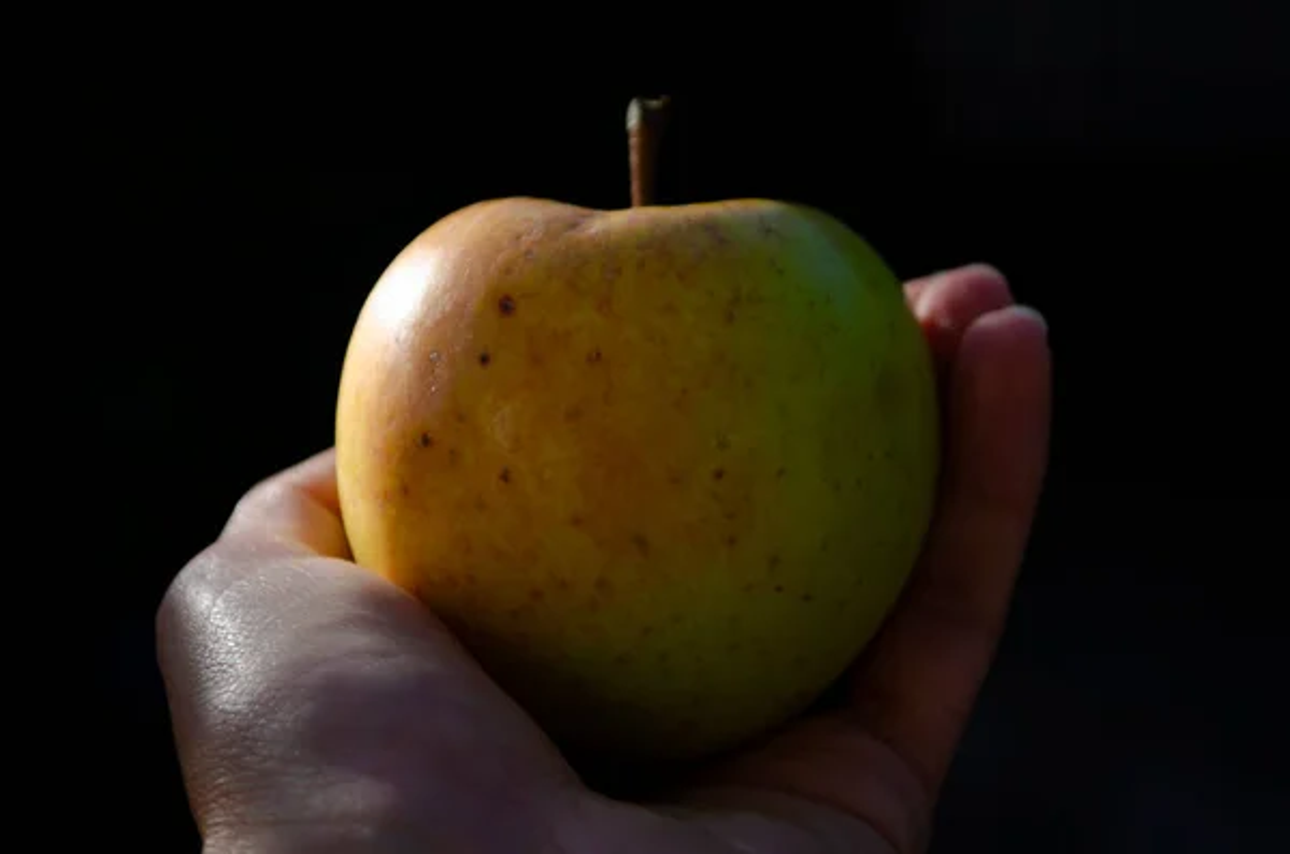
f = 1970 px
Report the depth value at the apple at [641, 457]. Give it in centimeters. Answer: roughly 23.6 centimeters
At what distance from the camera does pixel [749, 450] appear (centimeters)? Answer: roughly 23.8 centimeters
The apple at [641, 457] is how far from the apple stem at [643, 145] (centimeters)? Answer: roughly 5.7 centimeters
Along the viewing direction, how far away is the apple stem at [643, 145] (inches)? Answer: roughly 10.8 inches
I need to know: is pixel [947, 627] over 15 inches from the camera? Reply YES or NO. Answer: NO
